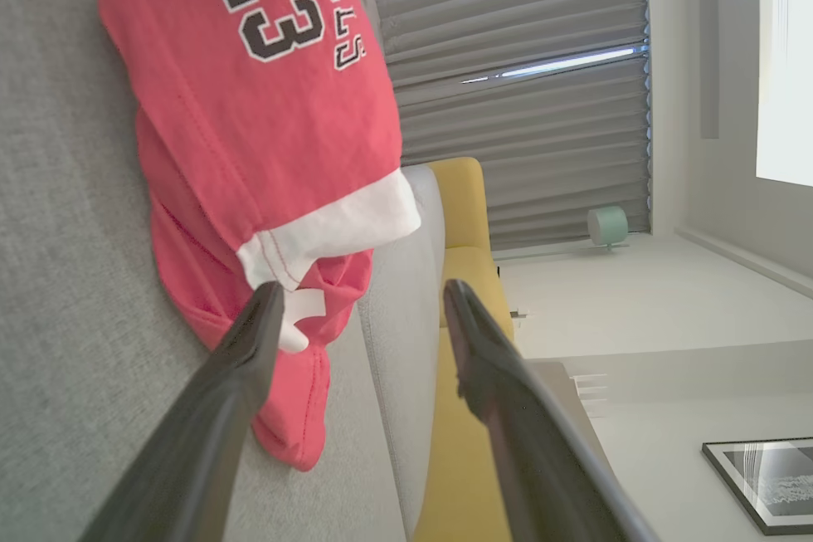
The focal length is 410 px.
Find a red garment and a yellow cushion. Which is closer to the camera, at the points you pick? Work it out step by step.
Red garment: at (237, 21), depth ≈ 13.6 cm
Yellow cushion: at (469, 266), depth ≈ 242.1 cm
Compare the depths: 13.6 < 242.1
Answer: red garment
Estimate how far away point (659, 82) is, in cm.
301.3
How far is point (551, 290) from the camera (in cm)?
266.2
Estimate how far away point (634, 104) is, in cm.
314.4
